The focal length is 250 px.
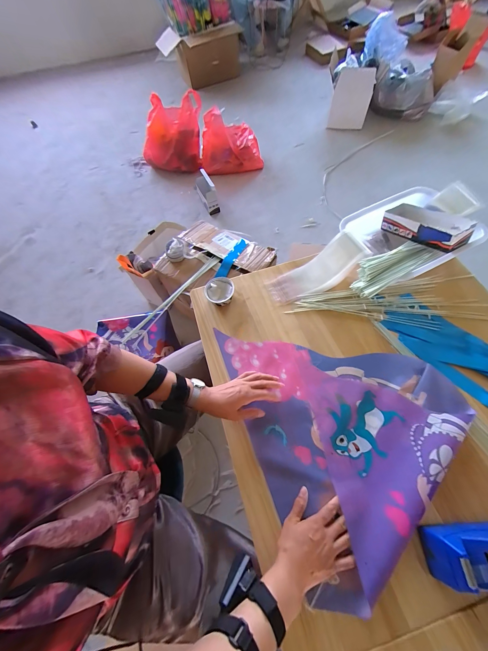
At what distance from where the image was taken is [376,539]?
443 mm

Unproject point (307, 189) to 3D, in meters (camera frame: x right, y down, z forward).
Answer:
(0.431, -0.931, 1.689)

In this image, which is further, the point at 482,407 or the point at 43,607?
the point at 482,407

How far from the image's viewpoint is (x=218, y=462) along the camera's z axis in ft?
3.346

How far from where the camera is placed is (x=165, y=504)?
21.41 inches

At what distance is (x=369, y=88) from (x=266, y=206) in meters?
1.340

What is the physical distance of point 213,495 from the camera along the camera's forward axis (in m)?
0.957

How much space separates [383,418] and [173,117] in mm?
2246

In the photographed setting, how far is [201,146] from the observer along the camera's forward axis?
1.935 metres

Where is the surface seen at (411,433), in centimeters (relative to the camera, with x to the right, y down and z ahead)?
(35.3, 22.8, 52.0)

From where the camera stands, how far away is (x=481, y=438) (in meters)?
0.521

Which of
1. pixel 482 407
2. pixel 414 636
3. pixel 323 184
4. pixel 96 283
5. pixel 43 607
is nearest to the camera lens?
pixel 43 607

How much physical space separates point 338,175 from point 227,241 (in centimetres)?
122.2

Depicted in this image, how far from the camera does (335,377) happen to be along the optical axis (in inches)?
23.31

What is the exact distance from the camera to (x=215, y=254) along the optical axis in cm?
103.4

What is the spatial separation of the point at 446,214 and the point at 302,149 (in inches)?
66.15

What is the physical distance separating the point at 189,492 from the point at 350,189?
2.007 metres

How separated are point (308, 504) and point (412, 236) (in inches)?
28.98

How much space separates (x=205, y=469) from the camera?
1.010 m

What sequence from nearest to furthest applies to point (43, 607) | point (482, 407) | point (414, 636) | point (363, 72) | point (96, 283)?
point (43, 607), point (414, 636), point (482, 407), point (96, 283), point (363, 72)

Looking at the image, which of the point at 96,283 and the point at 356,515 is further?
the point at 96,283

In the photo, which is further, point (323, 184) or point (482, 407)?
point (323, 184)

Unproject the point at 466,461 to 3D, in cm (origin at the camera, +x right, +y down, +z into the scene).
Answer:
(45.7, 27.9, 50.8)
